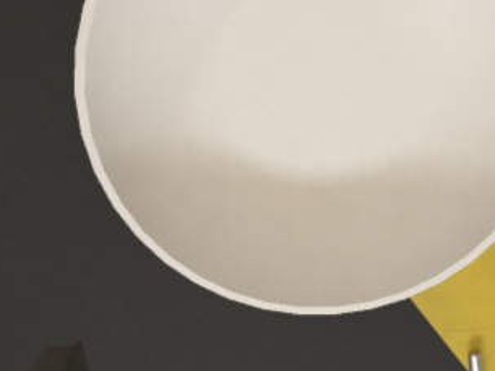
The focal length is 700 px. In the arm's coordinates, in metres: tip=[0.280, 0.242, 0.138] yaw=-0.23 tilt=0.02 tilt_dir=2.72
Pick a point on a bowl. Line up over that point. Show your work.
Bowl: pixel (322, 68)
Where the gripper would land: (297, 120)
Gap right in the image ~ 0.009 m
Gap up in the image ~ 0.018 m
Image right, in the arm's axes = (cos(yaw), sin(yaw)) = (cos(-0.23), sin(-0.23)) = (0.974, -0.228)
Image up, in the arm's axes = (-sin(yaw), cos(yaw)) = (0.228, 0.974)
Move = gap right * image right + gap up * image up = 0.009 * (0.974, -0.228) + 0.018 * (0.228, 0.974) = (0.013, 0.015) m
Target = tip + move = (0.280, 0.242) + (0.013, 0.015) = (0.293, 0.257) m
Distance to move = sqrt(0.013**2 + 0.015**2) = 0.01985 m
Lined up already (within 0.02 m)? 0.01985 < 0.02, so yes
